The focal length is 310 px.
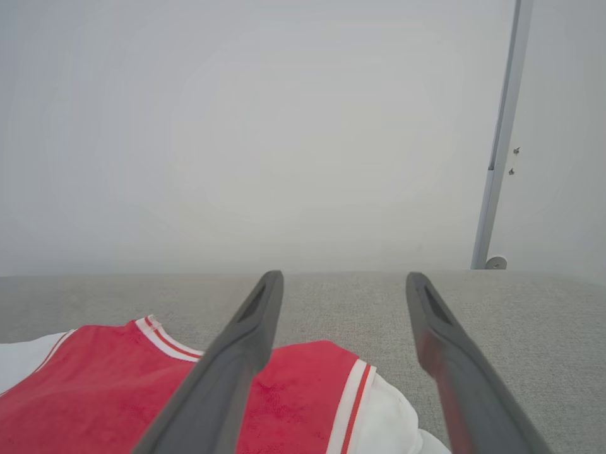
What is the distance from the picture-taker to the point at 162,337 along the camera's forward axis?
33.1 cm

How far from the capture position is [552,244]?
562mm

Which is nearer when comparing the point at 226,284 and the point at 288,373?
the point at 288,373

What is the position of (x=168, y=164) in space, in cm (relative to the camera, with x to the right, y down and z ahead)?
(-22.6, -10.6, 55.7)

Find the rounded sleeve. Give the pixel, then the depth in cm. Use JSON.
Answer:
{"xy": [392, 410], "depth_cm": 21.6}

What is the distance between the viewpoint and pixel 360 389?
0.712 ft

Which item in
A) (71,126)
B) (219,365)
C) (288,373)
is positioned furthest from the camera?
(71,126)

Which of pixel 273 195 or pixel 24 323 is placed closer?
pixel 24 323

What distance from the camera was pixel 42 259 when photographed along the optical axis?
66.2 cm

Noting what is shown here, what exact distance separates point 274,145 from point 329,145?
90 mm

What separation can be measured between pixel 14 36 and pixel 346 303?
62.7 cm

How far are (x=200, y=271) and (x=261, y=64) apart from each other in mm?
395

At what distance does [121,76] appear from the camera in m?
0.501

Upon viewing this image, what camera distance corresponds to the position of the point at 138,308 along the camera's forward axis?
394 mm

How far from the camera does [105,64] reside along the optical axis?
49.6 centimetres

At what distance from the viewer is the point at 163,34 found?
472mm

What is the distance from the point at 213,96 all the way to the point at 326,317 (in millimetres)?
379

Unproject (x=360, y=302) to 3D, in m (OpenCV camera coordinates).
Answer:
(0.067, 0.088, 0.357)
